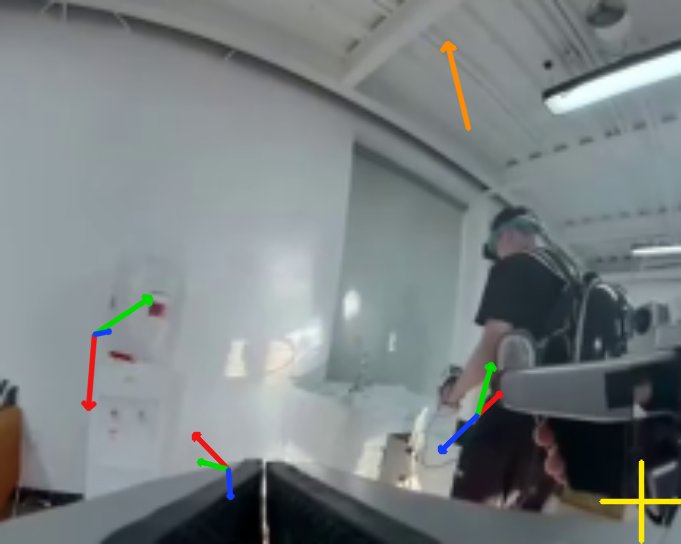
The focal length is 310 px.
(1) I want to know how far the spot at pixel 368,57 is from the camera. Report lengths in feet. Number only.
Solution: 6
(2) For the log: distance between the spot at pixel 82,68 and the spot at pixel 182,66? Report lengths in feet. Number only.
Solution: 2
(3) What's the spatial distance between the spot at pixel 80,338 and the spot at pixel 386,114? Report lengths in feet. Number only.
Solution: 8
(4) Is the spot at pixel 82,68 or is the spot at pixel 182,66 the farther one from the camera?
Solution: spot at pixel 182,66
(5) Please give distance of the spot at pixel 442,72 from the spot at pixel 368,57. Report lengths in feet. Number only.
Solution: 2
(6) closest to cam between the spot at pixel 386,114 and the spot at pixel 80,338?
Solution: spot at pixel 80,338
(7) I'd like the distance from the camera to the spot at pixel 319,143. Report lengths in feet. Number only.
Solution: 7
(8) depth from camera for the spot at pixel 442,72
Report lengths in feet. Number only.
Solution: 7
